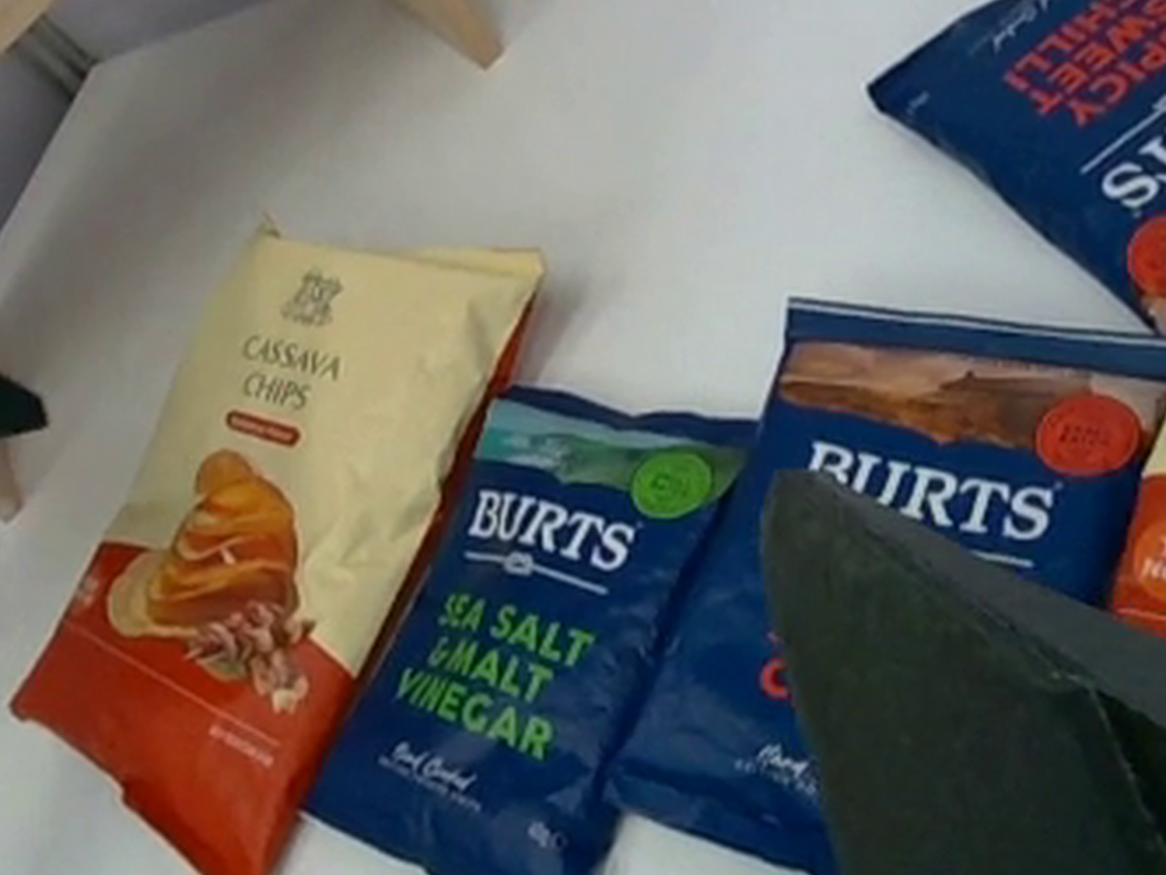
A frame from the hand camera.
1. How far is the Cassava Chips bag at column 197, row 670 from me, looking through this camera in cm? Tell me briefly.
Measured from the camera, the Cassava Chips bag at column 197, row 670 is 57.3 centimeters away.
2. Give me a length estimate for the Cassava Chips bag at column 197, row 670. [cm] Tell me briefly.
The longest visible dimension of the Cassava Chips bag at column 197, row 670 is 25.8 centimeters.
